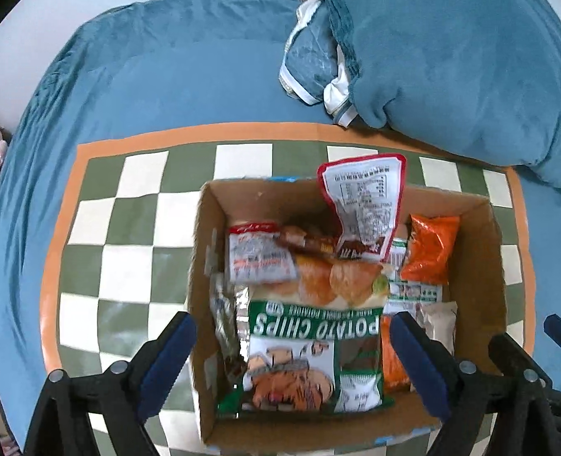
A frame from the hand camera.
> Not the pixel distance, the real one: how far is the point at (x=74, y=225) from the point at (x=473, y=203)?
0.563 metres
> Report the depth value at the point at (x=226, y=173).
0.338 metres
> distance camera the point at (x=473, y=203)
0.249 metres
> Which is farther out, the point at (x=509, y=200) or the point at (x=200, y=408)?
the point at (x=509, y=200)
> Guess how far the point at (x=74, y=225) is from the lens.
0.301 metres
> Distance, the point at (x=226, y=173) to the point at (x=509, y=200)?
0.525 metres
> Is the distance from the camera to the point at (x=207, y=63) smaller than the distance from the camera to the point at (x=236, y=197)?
nope
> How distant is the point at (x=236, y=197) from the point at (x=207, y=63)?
0.331 metres
